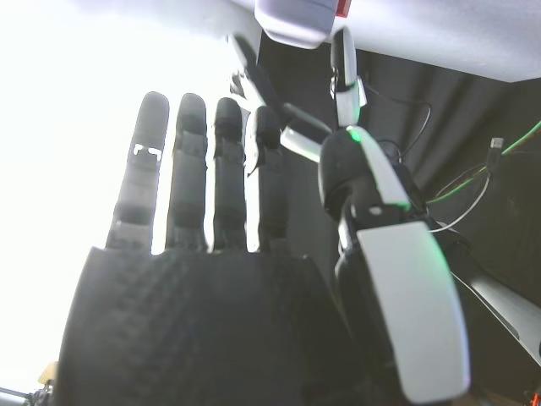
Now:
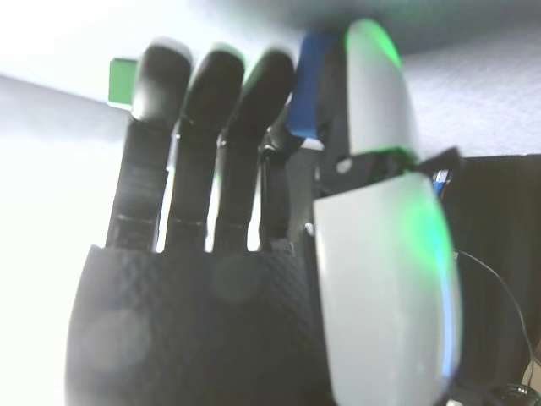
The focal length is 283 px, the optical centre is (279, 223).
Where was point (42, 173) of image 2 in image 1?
[163, 59]
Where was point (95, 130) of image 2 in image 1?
[206, 22]
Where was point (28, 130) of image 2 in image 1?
[155, 15]
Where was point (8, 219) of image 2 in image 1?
[137, 97]
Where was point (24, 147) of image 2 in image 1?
[152, 32]
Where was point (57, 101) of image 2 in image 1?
out of view
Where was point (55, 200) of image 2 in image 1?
[171, 87]
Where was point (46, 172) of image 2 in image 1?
[166, 59]
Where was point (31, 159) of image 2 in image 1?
[156, 44]
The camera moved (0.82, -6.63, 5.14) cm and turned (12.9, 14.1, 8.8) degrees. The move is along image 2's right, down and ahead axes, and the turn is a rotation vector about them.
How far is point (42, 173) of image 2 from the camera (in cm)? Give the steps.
Match in image 1: (163, 59)
Lens distortion: too large to triangulate
Estimated depth ~ 46.3 cm
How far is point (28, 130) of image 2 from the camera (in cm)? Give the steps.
Match in image 1: (155, 15)
Lens distortion: too large to triangulate
Estimated depth ~ 42.4 cm
